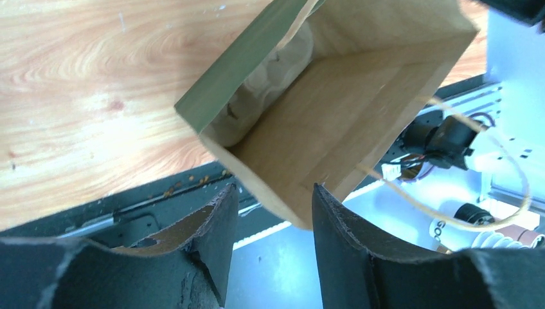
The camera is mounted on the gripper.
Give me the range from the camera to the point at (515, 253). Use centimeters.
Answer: 3.4
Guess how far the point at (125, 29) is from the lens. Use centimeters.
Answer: 35.1
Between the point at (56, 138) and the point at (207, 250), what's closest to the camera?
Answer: point at (207, 250)
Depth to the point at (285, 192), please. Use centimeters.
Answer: 26.3
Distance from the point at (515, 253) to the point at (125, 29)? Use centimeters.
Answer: 42.6
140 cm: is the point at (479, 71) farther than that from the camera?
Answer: no
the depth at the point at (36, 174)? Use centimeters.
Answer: 34.9
